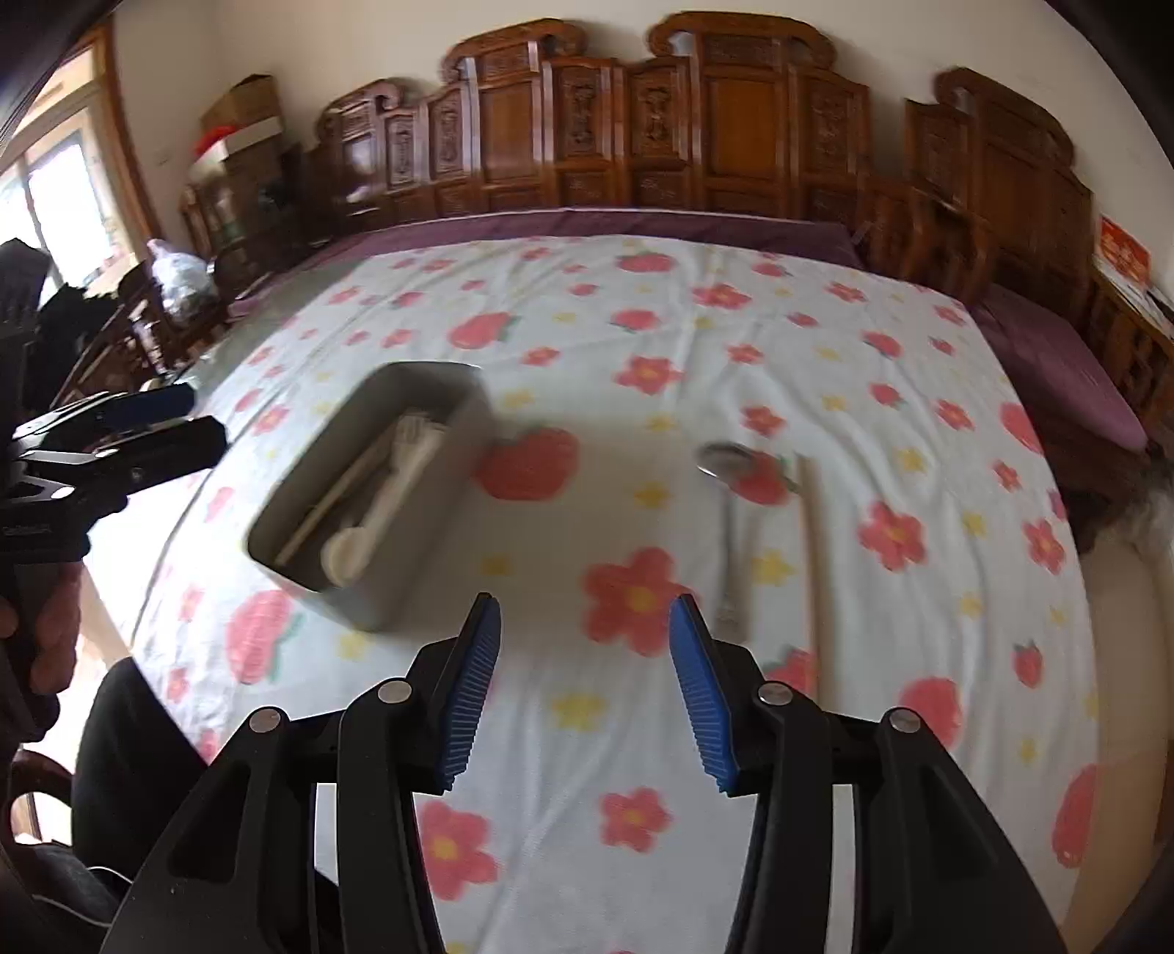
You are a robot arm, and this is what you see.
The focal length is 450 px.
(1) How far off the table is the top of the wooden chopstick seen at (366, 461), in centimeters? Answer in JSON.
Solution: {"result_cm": 2.4}
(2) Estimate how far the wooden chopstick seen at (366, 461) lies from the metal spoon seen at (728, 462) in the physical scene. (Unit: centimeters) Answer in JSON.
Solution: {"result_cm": 28.5}
